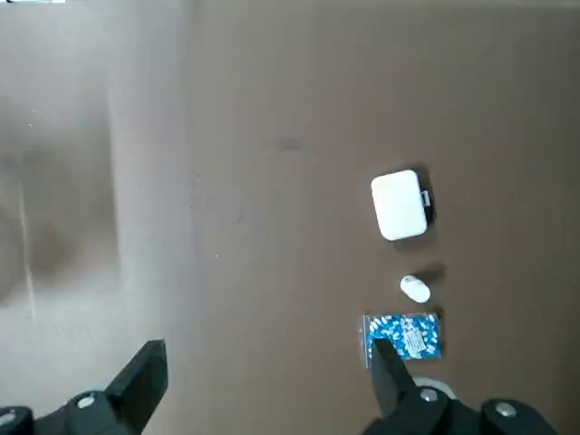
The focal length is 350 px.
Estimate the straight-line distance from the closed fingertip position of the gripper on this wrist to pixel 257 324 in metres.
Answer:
0.487

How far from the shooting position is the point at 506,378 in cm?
63.4

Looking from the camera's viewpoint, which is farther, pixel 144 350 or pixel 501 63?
pixel 501 63

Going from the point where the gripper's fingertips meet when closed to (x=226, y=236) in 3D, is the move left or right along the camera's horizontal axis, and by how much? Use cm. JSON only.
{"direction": "left", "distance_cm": 10.4}

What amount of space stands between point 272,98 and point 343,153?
153 millimetres

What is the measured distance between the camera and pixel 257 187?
1.978 feet

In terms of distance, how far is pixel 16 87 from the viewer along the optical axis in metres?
0.587

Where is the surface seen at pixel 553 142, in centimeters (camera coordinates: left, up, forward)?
(-45.3, 13.2, 60.2)

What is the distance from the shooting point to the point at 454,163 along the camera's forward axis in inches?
23.74

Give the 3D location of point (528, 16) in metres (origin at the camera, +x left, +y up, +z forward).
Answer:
(-0.399, 0.340, 0.586)

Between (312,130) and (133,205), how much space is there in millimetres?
332

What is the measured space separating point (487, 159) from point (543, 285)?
0.817ft

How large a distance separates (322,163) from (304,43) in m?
0.202

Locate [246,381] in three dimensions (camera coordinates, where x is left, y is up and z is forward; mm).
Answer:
(81, -294, 630)

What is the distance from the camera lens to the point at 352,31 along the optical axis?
58.5 cm

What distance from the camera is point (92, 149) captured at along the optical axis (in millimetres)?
595

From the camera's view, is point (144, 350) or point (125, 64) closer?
point (144, 350)

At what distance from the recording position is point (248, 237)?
0.609 metres

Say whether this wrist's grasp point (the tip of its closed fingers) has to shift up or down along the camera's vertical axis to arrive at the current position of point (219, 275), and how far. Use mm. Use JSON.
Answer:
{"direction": "down", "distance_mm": 45}

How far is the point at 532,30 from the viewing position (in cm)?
58.8

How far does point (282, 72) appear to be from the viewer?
1.932ft

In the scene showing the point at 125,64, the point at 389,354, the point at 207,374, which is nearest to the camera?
the point at 389,354

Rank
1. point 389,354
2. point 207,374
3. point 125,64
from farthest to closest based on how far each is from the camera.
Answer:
point 207,374 > point 125,64 > point 389,354

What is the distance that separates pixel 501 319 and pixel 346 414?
0.328 m

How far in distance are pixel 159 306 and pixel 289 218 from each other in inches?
10.89

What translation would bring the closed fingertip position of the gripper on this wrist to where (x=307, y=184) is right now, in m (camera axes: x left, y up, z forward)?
(-0.037, 0.114, 0.448)
